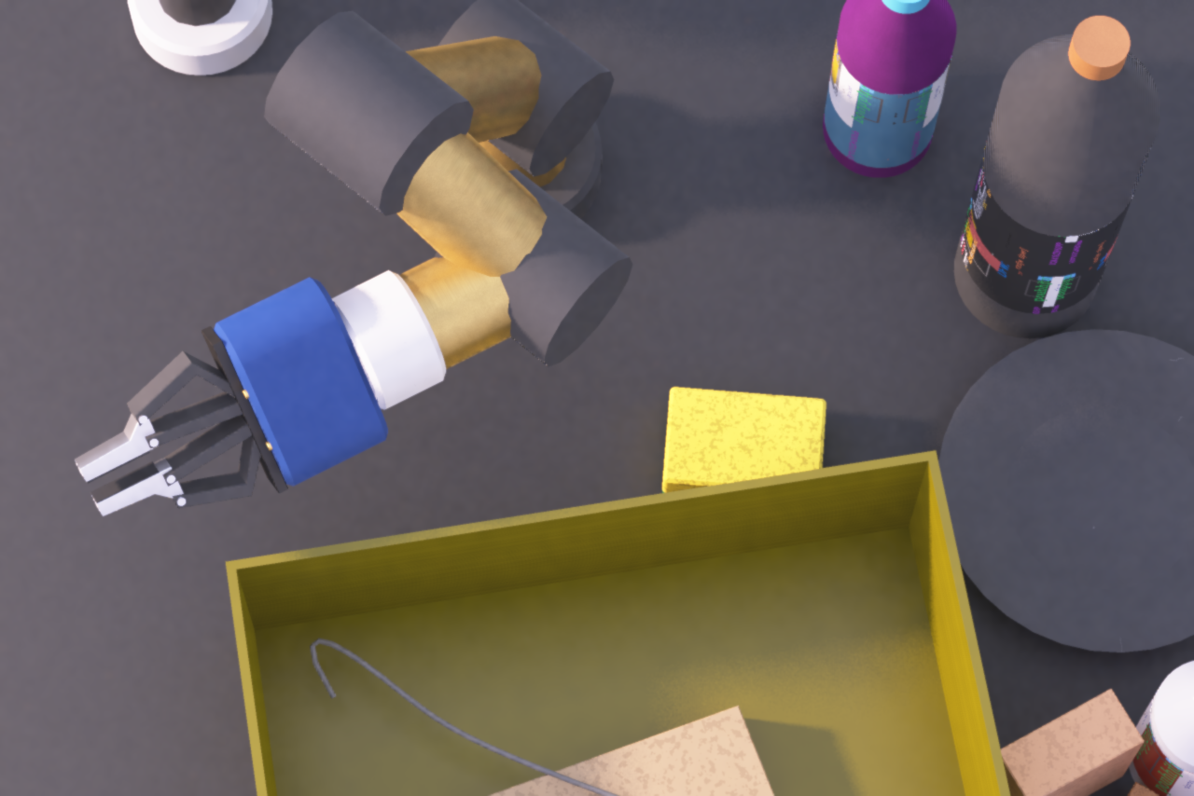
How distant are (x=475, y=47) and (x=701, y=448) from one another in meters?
0.280

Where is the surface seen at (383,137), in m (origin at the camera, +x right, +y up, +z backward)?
(-0.110, 0.135, -1.753)

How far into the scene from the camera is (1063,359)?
202.5 cm

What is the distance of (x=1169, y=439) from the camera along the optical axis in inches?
79.51

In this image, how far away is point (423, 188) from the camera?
179.3cm

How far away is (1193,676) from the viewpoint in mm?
1856

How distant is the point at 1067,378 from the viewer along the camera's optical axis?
2.025m

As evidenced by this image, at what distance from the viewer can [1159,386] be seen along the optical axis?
202.3cm

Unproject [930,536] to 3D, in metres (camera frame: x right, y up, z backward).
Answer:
(0.190, -0.079, -1.924)

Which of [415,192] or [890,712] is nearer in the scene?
[415,192]

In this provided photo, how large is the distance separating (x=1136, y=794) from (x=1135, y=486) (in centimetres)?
19.7

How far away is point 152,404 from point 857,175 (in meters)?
0.506

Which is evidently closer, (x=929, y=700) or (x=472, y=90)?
(x=472, y=90)

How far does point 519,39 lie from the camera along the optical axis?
1.934 metres

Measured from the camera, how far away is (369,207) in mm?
2073

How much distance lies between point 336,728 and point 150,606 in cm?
13.4
